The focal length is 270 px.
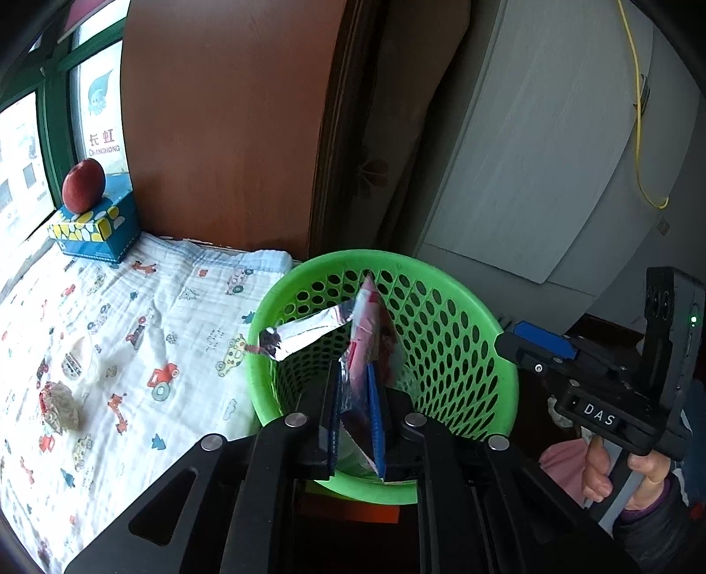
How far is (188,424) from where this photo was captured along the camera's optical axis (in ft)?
0.65

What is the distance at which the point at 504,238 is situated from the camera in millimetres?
532

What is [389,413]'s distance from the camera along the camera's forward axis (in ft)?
0.26

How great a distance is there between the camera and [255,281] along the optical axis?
1.050 ft

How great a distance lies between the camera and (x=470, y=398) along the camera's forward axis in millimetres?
294

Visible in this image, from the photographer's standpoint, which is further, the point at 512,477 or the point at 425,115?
the point at 425,115

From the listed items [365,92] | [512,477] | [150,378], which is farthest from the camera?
[365,92]

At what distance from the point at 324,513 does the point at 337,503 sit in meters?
0.03

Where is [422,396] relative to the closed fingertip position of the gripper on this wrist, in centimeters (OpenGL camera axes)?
(10.9, -11.5, -26.5)

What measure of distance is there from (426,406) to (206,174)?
446mm

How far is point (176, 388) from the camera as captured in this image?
0.717 ft

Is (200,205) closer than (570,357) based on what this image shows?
No

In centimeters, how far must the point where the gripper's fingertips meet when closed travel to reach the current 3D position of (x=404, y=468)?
7.1

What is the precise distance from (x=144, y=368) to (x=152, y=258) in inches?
7.46

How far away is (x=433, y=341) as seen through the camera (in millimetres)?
364

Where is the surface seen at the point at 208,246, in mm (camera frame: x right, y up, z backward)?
(-218, 82, -363)

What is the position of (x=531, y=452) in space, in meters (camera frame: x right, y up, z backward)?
(0.466, -0.394, -0.508)

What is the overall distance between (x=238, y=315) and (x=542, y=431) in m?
0.78

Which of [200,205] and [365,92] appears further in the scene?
[365,92]

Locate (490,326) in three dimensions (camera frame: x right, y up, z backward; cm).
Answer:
(16.0, -3.1, -28.5)

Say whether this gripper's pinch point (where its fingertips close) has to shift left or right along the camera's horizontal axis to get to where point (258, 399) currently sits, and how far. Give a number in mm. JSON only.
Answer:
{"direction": "left", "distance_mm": 68}

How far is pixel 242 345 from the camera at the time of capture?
0.26 meters

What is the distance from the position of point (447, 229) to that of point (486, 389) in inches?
14.98

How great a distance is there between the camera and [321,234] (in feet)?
1.14

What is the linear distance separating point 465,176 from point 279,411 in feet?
1.64

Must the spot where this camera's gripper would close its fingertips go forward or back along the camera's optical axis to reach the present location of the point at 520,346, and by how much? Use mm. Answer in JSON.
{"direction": "forward", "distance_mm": 25}

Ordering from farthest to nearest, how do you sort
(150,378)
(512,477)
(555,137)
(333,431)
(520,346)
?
(555,137)
(150,378)
(520,346)
(333,431)
(512,477)
